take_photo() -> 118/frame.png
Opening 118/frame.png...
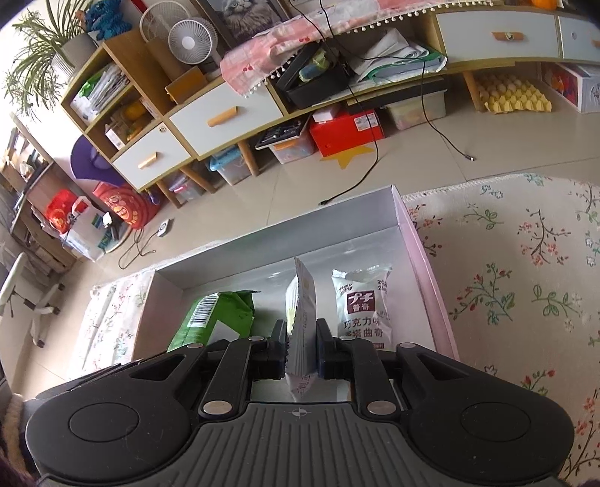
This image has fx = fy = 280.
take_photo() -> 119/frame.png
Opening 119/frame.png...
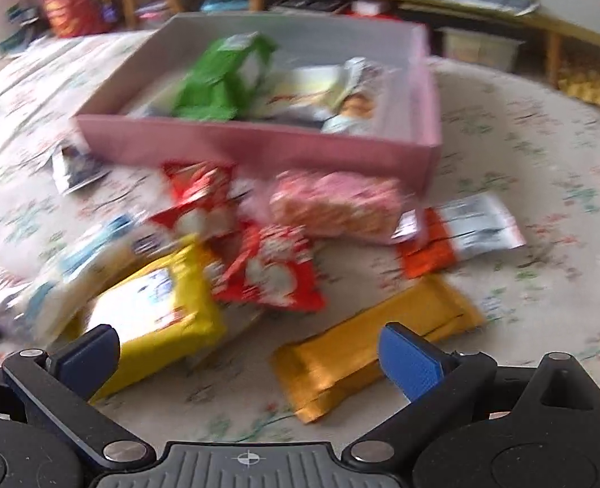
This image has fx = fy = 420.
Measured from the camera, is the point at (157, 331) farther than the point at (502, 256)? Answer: No
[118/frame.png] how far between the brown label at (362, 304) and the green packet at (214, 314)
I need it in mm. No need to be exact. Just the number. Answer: 103
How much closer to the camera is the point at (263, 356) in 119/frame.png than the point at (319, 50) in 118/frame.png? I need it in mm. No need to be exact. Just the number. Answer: 420
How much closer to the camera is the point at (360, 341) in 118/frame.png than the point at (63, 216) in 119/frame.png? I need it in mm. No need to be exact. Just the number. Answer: 167
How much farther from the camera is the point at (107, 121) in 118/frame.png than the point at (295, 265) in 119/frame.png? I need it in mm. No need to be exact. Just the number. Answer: 670
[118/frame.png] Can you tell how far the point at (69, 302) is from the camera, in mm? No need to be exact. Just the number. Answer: 1416
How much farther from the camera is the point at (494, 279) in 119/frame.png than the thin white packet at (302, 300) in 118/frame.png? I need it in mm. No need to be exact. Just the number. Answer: 103
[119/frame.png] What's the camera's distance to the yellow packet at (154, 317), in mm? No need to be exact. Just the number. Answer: 178
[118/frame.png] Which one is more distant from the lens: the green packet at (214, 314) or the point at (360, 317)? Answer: green packet at (214, 314)
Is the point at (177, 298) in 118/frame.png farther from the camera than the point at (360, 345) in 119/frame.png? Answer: Yes
